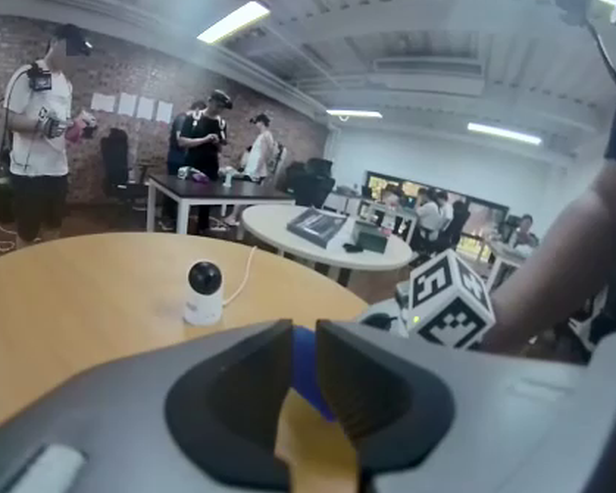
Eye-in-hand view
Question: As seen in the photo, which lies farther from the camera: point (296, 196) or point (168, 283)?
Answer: Comparing how far point (296, 196) and point (168, 283) are from the camera, the farther is point (296, 196).

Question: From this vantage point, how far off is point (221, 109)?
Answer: Along the camera's viewing axis, point (221, 109) is 1.77 m out.

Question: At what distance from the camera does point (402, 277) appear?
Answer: The estimated depth of point (402, 277) from the camera is 2.90 m.

